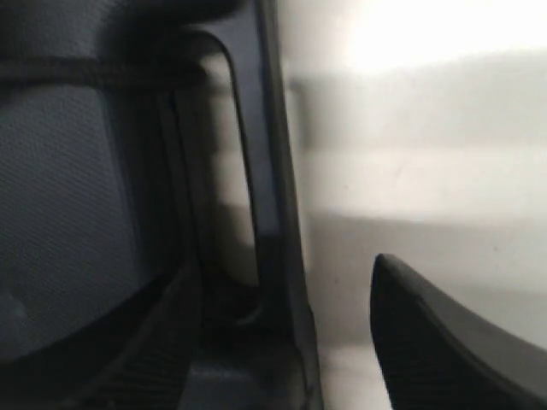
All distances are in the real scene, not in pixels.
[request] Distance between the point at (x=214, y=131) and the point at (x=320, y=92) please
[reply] 4.4cm
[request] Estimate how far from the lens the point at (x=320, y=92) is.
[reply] 16.1cm
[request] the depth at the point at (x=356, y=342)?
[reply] 18.1cm
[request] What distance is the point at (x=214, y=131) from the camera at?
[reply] 16.9cm
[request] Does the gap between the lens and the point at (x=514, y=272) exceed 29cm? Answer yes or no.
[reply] no
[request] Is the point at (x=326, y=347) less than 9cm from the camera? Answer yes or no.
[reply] no
